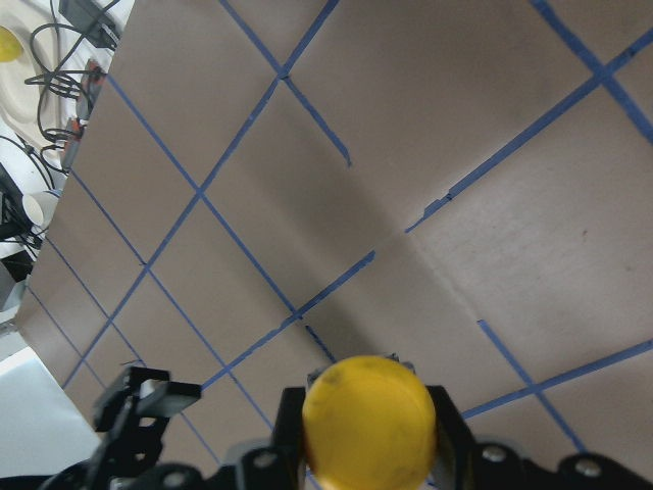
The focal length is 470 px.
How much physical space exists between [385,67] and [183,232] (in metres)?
0.445

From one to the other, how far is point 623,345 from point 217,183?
549 millimetres

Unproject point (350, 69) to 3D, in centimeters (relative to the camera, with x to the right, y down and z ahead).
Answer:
(2.4, -19.4, 52.5)

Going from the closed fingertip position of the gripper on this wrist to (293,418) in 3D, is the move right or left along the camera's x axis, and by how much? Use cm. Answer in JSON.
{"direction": "left", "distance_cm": 2.2}

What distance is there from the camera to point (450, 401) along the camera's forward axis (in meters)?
0.144

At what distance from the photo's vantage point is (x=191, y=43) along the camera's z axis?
62.7 cm

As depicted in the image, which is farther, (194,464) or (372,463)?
(194,464)

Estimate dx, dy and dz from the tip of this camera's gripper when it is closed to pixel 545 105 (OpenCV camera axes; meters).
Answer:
(0.188, -0.186, 0.278)

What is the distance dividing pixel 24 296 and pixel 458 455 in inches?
54.35

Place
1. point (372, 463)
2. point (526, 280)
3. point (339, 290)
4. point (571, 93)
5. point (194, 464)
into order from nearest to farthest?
1. point (372, 463)
2. point (571, 93)
3. point (526, 280)
4. point (339, 290)
5. point (194, 464)

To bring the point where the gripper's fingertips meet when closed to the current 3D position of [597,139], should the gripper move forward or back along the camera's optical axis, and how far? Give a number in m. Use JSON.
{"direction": "forward", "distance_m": 0.266}

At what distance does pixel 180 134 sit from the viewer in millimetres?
703

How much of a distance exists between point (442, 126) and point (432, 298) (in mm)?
209

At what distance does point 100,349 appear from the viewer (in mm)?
1109

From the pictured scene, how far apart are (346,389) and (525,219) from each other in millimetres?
407

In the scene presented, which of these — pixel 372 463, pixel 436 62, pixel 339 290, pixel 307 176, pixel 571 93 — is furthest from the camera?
pixel 339 290

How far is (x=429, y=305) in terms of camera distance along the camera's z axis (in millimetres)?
588

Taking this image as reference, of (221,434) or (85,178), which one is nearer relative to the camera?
(85,178)

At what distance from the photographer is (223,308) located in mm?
806

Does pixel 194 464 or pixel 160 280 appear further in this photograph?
pixel 194 464

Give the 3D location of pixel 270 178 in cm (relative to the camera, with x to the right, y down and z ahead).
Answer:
(-7.8, -9.1, 64.4)

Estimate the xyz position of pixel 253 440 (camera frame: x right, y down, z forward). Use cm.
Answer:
(-14.4, 37.6, 91.3)

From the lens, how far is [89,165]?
2.804ft

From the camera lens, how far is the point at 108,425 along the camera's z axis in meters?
0.349

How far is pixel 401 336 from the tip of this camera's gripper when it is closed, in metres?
0.481

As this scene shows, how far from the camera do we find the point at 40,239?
1.182 m

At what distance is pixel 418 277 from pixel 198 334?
1.558ft
